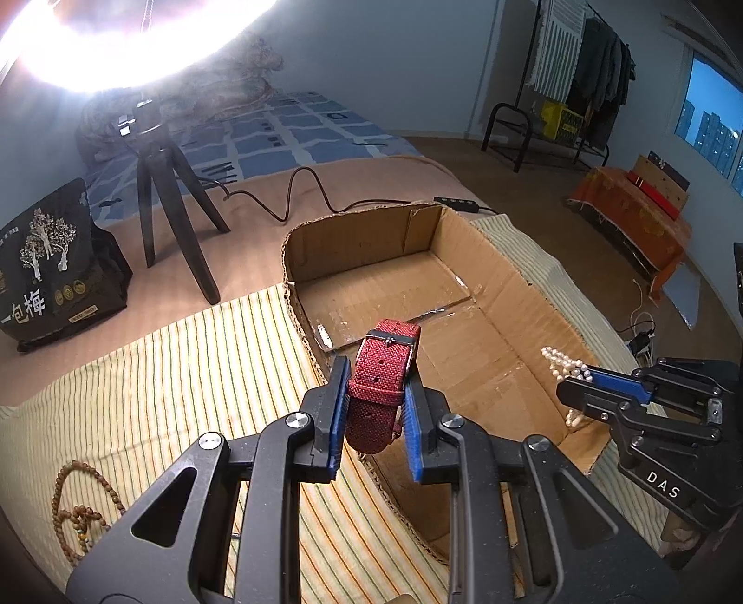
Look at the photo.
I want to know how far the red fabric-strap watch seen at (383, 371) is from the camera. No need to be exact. 4 inches
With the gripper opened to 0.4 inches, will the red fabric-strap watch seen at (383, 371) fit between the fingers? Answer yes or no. no
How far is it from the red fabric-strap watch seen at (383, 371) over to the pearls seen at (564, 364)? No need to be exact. 5 inches
